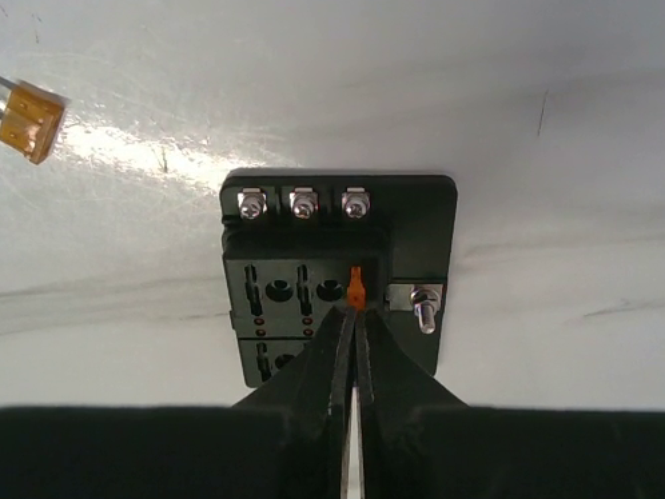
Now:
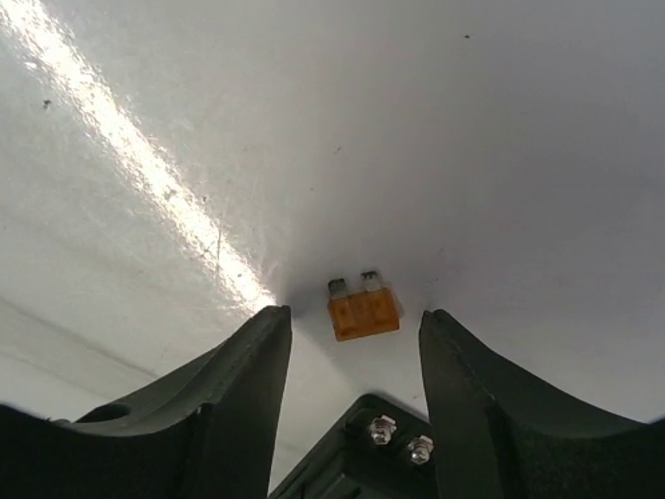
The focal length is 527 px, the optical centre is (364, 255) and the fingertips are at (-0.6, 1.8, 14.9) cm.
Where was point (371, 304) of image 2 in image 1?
[22, 111]
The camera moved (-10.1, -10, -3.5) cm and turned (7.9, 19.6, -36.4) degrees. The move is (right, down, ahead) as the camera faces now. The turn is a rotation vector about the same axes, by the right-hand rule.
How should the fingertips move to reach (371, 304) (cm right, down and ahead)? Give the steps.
In image 1: (22, 111)
Lens distortion: small
Corrected for the turn = (22, 111) rotated by (-7.9, -19.6, 36.4) degrees = (-78, -121)
Disparity in x = -78 - 371 = -449 px
Pixels from centre = -78 - 364 = -442 px
Depth = (focal length · move right - pixels from centre · move ahead) / disparity = (527 · (-10.1) - (-442) · (-3.5)) / (-449) = (-5322.7 - 1547) / (-449) = -6869.7 / (-449) = 15.3 cm
Right of the camera = (x - centre x) · depth / focal length = (371 - 364) · 15.3 / 527 = 0.2 cm
Down from the camera = (y - centre y) · depth / focal length = (304 - 255) · 15.3 / 527 = 1.4 cm
Offset = (right, down, depth) - fingertips = (0.2, 1.4, 15.3) - (-0.6, 1.8, 14.9) = (0.8, -0.4, 0.4) cm
Between the fingers? maybe
